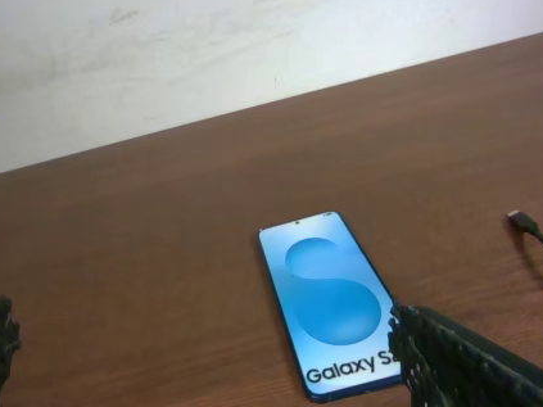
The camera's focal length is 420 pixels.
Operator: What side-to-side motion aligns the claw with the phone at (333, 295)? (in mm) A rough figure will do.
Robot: right 87 millimetres
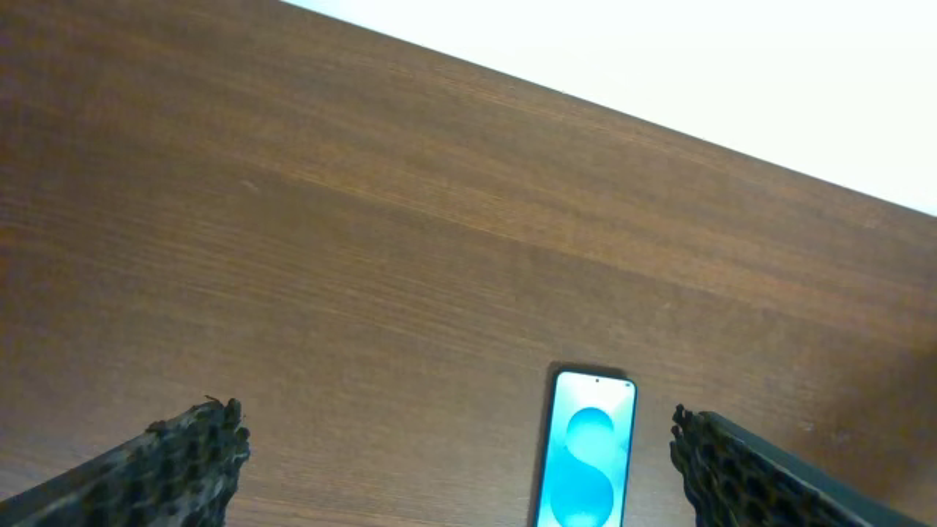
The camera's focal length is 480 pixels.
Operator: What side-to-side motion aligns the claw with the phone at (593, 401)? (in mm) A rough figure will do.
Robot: right 107 millimetres
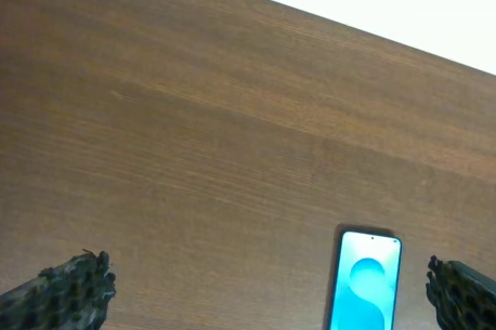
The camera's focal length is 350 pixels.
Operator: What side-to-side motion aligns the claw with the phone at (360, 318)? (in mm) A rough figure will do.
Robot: right 94 millimetres
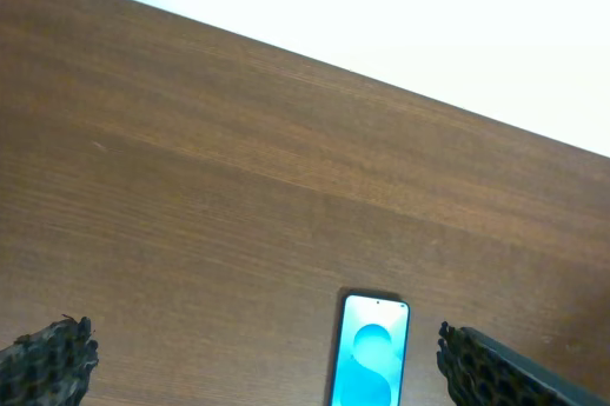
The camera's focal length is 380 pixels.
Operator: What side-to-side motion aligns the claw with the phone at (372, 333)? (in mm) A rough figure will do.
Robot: right 104 millimetres
